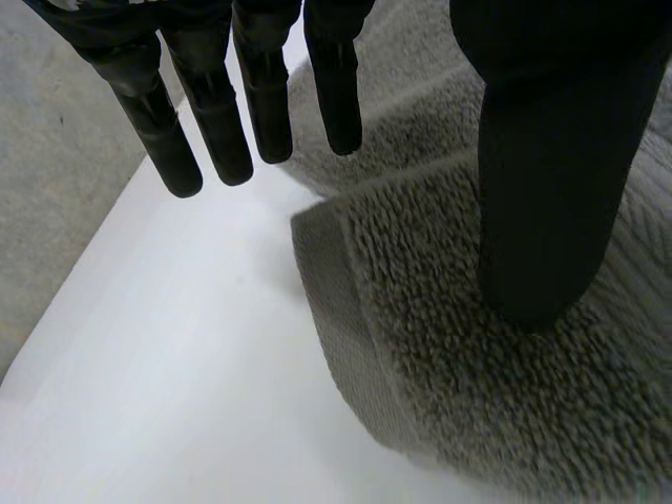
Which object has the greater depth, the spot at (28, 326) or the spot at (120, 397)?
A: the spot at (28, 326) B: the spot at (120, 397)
A: the spot at (28, 326)
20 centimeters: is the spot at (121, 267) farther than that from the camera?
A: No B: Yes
B: Yes
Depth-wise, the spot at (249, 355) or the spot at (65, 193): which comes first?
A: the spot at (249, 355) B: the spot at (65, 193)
A: the spot at (249, 355)
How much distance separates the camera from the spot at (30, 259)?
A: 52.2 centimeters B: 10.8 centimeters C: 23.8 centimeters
A: 52.2 centimeters
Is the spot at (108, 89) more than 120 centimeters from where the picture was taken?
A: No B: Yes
A: No
